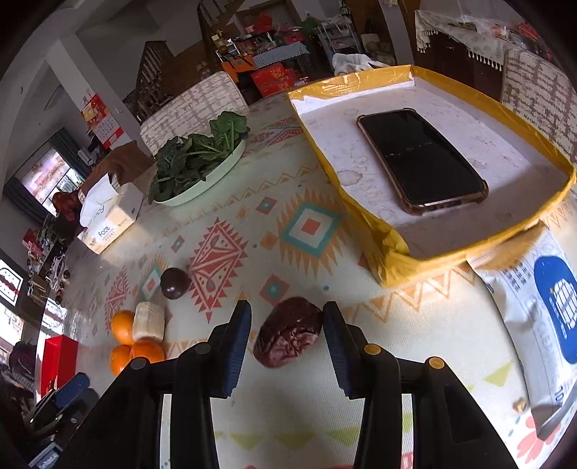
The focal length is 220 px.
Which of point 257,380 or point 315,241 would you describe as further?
point 315,241

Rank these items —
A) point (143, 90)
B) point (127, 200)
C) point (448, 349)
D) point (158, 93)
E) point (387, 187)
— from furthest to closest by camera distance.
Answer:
point (158, 93) > point (143, 90) > point (127, 200) > point (387, 187) > point (448, 349)

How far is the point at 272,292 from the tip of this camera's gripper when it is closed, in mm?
26

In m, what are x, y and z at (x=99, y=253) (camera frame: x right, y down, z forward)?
(-0.389, 0.009, 0.343)

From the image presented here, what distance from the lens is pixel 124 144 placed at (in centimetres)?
64.7

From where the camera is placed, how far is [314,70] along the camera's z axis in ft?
8.589

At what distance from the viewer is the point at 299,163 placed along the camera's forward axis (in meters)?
0.226

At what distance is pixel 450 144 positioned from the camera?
0.467ft

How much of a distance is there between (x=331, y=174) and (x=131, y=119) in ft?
9.661

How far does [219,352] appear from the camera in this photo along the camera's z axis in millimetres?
76

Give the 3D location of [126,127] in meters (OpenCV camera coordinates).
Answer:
(-1.810, -1.389, 1.755)

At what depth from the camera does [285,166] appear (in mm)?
234

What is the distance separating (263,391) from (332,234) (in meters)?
0.117

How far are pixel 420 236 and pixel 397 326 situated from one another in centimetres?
6.1

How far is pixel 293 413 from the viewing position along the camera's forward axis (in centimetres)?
10.1

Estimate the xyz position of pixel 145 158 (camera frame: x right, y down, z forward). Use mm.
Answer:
(-564, -366, 709)

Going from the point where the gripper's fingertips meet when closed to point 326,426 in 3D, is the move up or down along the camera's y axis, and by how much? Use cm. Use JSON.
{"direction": "down", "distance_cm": 5.9}

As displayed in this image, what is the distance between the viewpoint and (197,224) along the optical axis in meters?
0.237

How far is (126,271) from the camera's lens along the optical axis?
257 millimetres

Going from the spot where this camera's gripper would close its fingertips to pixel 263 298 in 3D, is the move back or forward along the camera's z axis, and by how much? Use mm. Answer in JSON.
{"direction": "forward", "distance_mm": 23}

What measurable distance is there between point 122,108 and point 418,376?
305.7cm

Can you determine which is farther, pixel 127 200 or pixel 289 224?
pixel 127 200

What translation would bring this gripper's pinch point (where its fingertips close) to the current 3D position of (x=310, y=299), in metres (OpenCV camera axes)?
(0.015, -0.004, 0.009)

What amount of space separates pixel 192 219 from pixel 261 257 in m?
0.128

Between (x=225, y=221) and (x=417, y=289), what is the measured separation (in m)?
0.183

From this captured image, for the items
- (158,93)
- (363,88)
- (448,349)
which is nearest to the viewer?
(448,349)

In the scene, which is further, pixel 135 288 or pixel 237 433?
pixel 135 288
